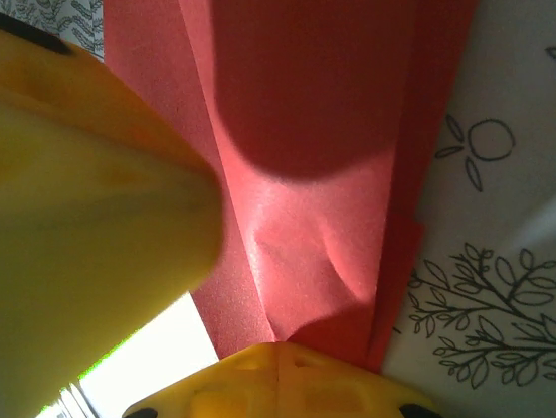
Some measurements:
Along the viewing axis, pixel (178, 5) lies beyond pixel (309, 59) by 0.8in.
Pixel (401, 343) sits 2.8in from the camera.
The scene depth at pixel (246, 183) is 3.3in.
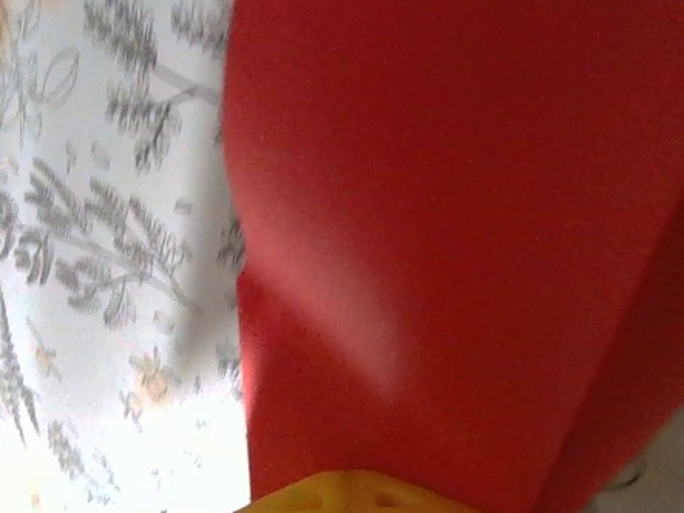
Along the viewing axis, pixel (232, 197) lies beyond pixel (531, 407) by 1.1in.
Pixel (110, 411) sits 5.9in from the camera.
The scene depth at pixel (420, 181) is 2.9in.
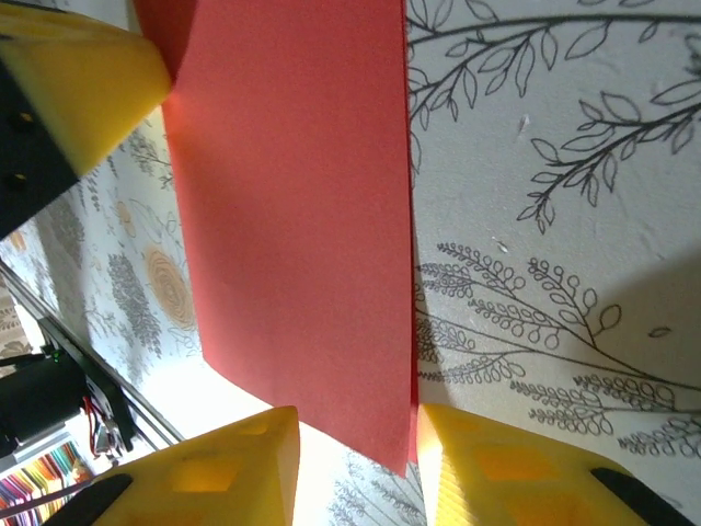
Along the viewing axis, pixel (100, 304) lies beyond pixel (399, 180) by 7.9in.
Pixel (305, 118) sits 3.9in from the camera.
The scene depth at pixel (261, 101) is 4.2in.
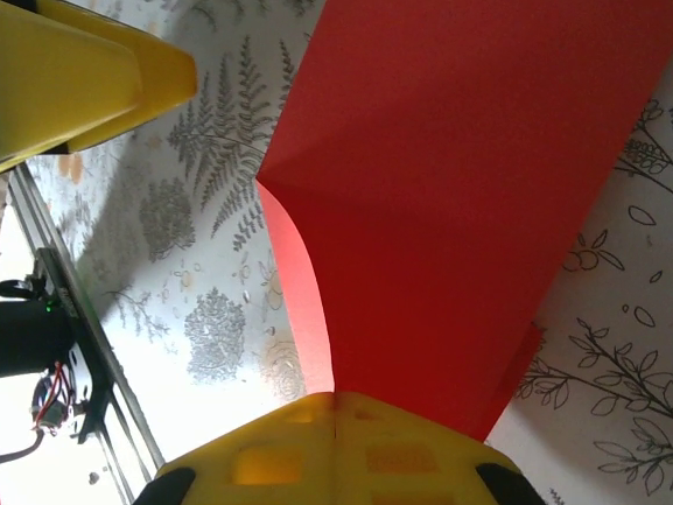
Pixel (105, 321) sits 13.3in from the camera.
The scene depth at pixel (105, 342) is 13.3in.
